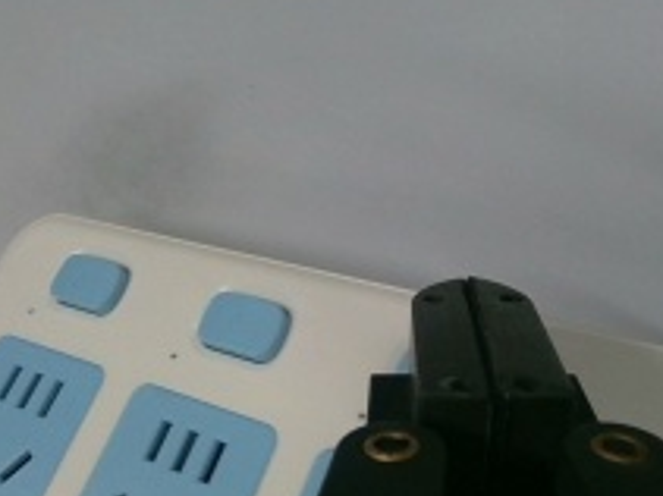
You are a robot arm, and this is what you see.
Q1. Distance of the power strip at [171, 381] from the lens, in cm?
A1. 13.0 cm.

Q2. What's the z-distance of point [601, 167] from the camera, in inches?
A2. 5.9 in.

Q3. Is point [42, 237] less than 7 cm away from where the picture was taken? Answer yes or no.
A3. No

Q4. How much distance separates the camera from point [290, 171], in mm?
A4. Point [290, 171] sits about 185 mm away.

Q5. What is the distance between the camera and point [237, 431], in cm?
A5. Looks like 11.9 cm.

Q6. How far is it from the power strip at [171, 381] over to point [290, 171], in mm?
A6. Around 74 mm, point to point.

